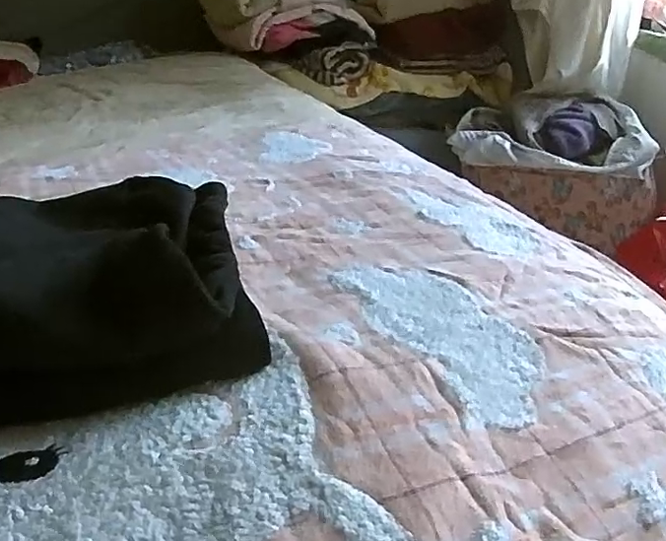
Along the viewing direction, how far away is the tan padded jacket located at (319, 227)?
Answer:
No tan padded jacket in this image
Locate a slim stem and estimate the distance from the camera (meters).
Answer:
Not found
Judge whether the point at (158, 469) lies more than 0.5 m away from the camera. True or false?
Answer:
False
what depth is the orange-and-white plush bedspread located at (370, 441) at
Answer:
Roughly 0.251 m
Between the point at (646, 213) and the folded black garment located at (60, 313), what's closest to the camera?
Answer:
The folded black garment located at (60, 313)
